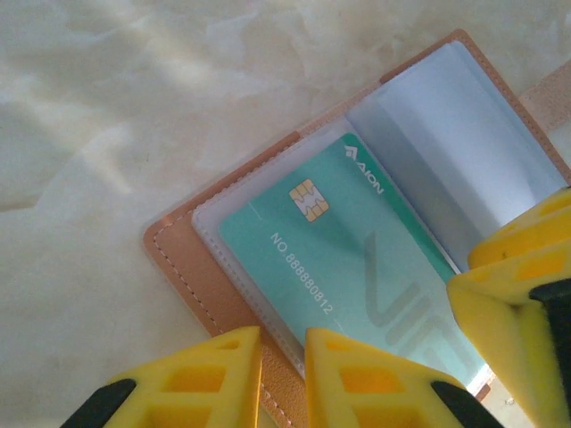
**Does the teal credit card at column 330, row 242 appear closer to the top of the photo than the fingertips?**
Yes.

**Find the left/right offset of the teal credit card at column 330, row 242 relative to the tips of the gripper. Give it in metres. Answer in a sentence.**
The horizontal offset in the image from the tool tip to the teal credit card at column 330, row 242 is 0.014 metres to the right.

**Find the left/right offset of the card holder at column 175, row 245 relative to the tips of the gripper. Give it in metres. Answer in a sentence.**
The horizontal offset in the image from the tool tip to the card holder at column 175, row 245 is 0.029 metres to the left.

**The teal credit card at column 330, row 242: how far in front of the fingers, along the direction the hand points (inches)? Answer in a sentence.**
The forward offset of the teal credit card at column 330, row 242 from the gripper's fingertips along the gripper's axis is 0.8 inches.

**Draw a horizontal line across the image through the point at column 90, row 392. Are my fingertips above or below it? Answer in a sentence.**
In the image, the fingertips are above the point at column 90, row 392.

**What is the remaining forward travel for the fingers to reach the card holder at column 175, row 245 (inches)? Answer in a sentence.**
Counting only the direction the gripper points, the card holder at column 175, row 245 is ahead of the jaw tips by 0.5 inches.

